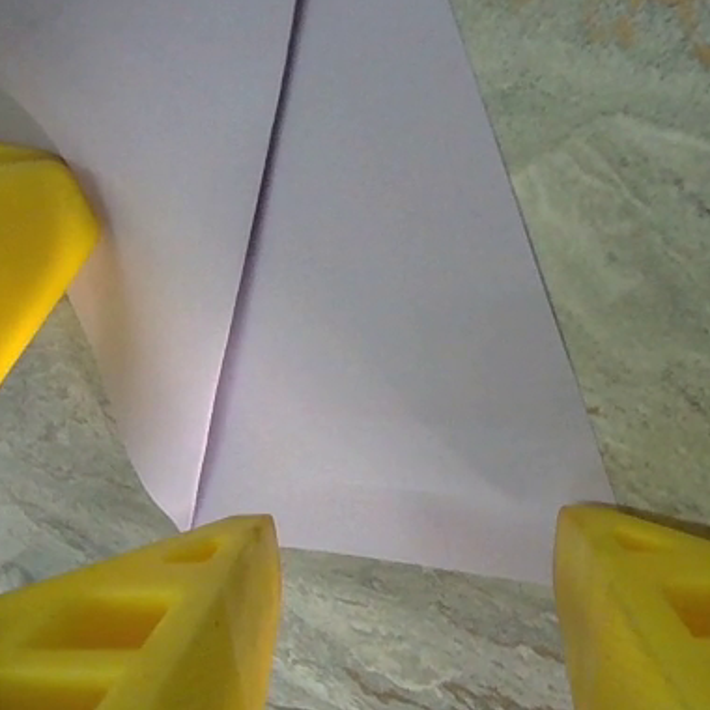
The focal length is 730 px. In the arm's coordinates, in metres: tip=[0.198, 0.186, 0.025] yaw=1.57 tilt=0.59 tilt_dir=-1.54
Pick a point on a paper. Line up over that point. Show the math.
Paper: at (397, 413)
Going straight down, the gripper lands at: (470, 484)
Offset right in the picture ≈ -0.012 m
Offset up in the picture ≈ 0.007 m
Picture right, in the arm's axes = (cos(yaw), sin(yaw)) = (cos(1.57), sin(1.57)) = (0.001, 1.000)
Picture up, in the arm's axes = (-sin(yaw), cos(yaw)) = (-1.000, 0.001)
Move = offset right · picture right + offset up · picture up = -0.012 · (0.001, 1.000) + 0.007 · (-1.000, 0.001) = (-0.007, -0.012) m
Goal = tip + move = (0.198, 0.186) + (-0.007, -0.012) = (0.191, 0.174) m
Distance to move = √((-0.007)² + (-0.012)²) = 0.014 m
Lined up before moving (within 0.02 m)? 0.014 < 0.02, so yes
